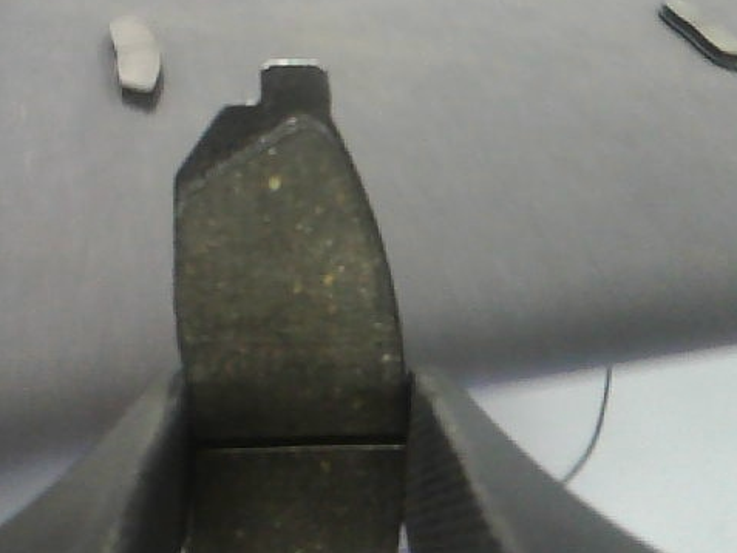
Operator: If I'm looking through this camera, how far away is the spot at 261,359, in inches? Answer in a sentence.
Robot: Relative to the camera, the spot at 261,359 sits at a depth of 4.6 in.
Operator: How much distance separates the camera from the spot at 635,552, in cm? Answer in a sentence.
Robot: Measured from the camera, the spot at 635,552 is 7.7 cm away.
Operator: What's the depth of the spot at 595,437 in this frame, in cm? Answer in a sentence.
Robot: Along the camera's viewing axis, the spot at 595,437 is 122.3 cm out.
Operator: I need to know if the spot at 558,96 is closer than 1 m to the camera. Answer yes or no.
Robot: Yes
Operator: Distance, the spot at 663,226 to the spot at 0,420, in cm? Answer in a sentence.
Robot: The vector from the spot at 663,226 to the spot at 0,420 has a length of 43.8 cm.
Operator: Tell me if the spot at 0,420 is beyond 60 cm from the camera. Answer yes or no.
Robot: No
